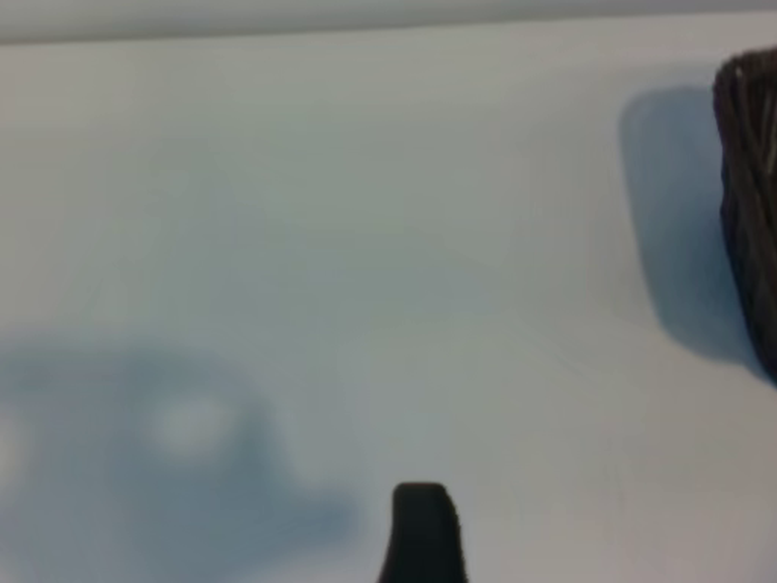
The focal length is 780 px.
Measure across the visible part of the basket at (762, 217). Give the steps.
Real span ≈ 19.6 cm
Edges: (751, 50), (751, 346)
Apparent span = 346 - 50 = 296 px
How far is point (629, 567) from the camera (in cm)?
40.2
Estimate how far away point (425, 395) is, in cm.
45.2
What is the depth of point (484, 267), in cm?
49.8
